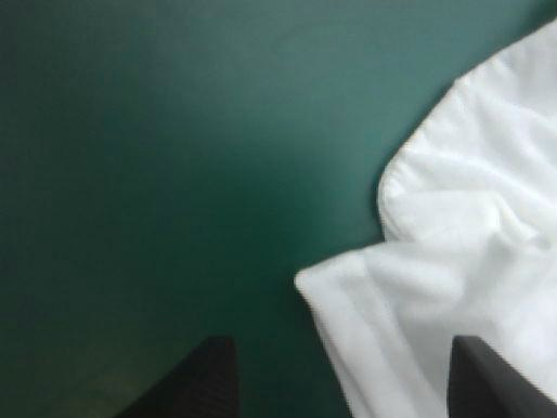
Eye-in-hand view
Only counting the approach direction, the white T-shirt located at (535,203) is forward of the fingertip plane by 0.044 m.
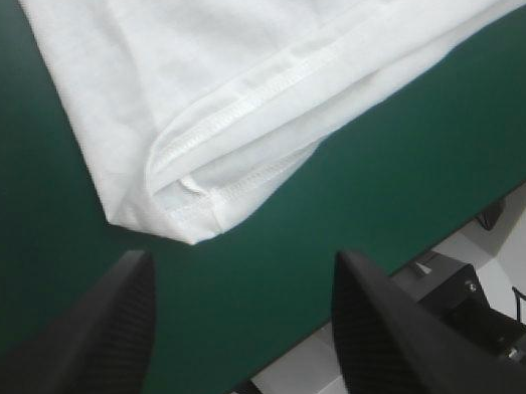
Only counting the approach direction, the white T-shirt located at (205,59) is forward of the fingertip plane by 0.122 m.
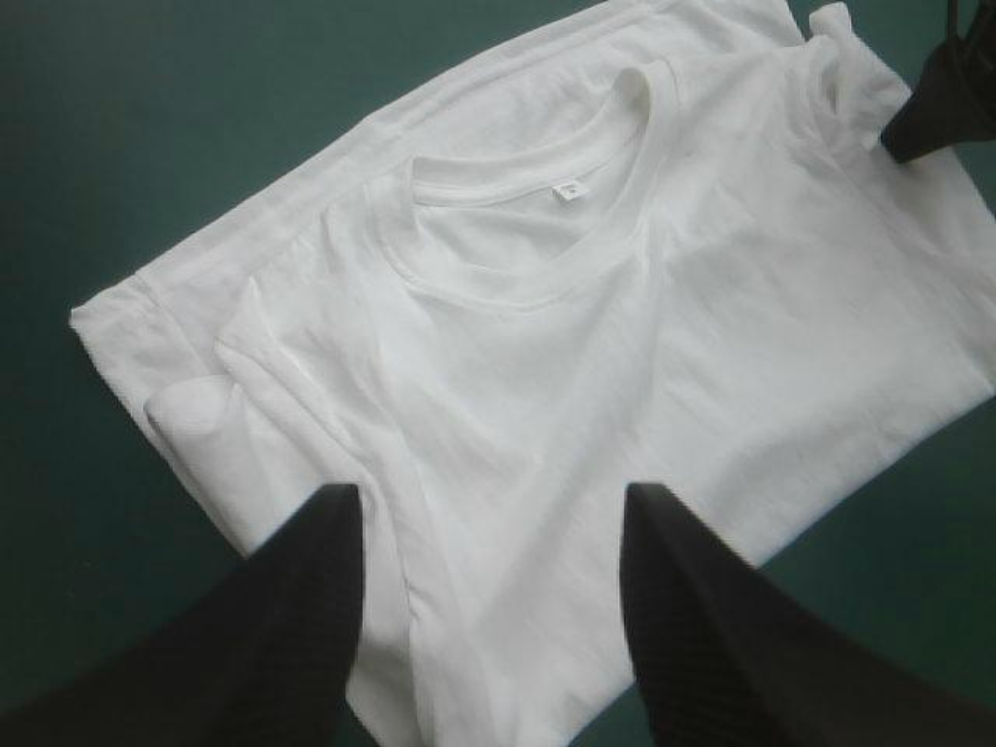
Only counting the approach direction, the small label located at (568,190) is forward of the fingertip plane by 0.322 m.
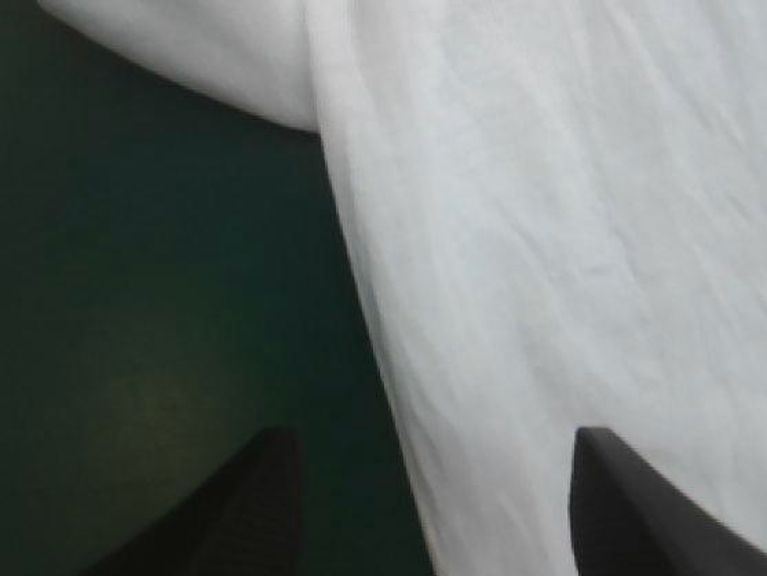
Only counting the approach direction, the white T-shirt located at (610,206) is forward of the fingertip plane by 0.056 m.
